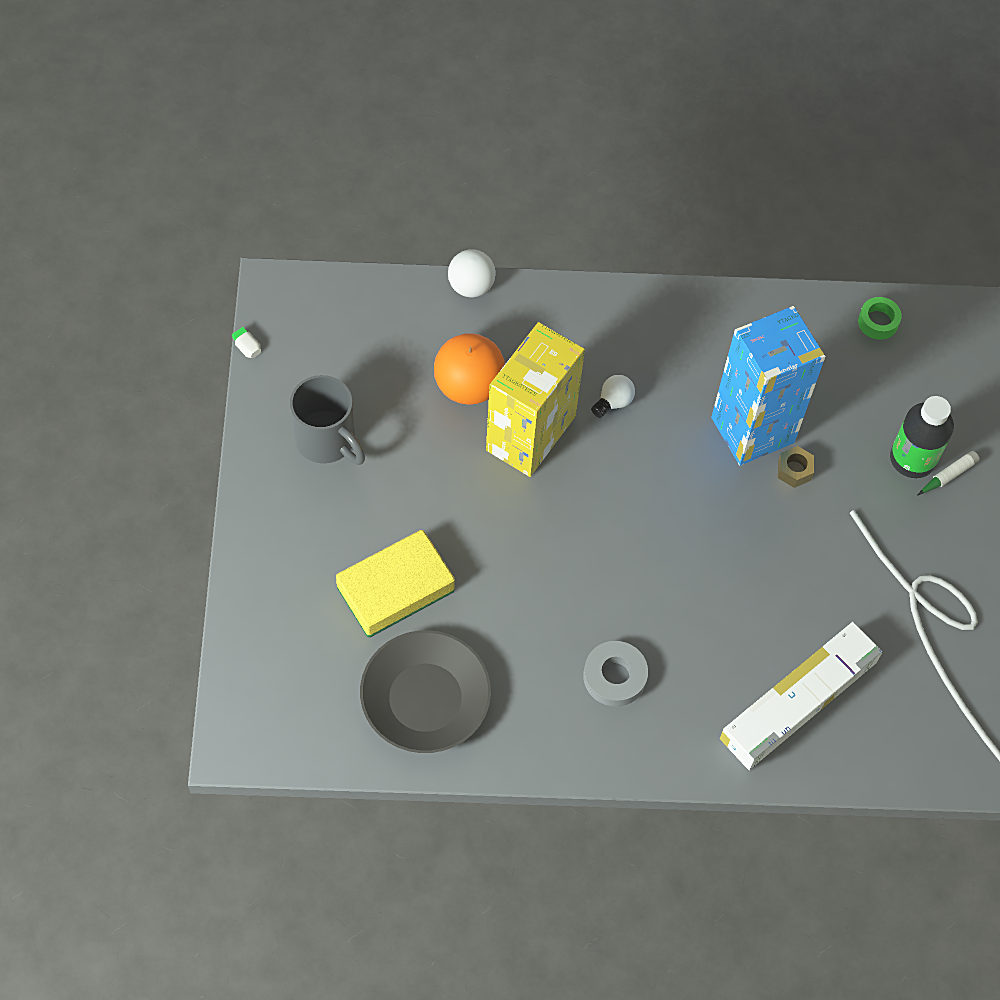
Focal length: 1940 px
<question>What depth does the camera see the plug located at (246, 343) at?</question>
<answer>Maybe 228 cm.</answer>
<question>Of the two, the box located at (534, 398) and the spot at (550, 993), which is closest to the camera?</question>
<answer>The box located at (534, 398) is closest.</answer>
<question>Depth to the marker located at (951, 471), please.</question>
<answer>About 223 cm from the camera.</answer>
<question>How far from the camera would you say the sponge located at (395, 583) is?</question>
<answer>Estimated at 213 cm.</answer>
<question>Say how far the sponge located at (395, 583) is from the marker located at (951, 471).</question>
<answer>Estimated: 65 cm.</answer>
